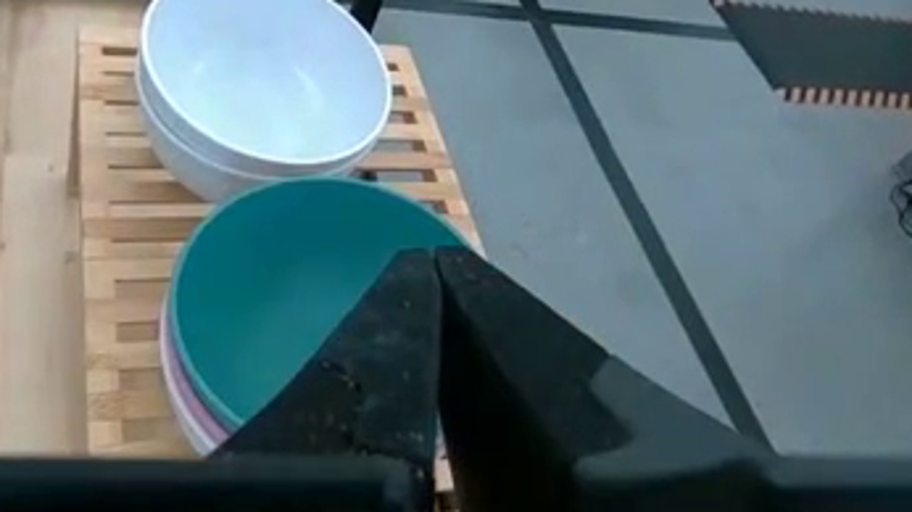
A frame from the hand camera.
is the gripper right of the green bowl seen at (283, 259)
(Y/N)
Y

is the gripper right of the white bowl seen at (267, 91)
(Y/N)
Y

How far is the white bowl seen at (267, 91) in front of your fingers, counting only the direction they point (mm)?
420 mm

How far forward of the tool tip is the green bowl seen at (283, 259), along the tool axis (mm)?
279 mm

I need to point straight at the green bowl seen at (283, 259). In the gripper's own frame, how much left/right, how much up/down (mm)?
left 40 mm and down 148 mm

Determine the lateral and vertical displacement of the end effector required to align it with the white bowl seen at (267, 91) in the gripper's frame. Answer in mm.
left 58 mm and down 106 mm

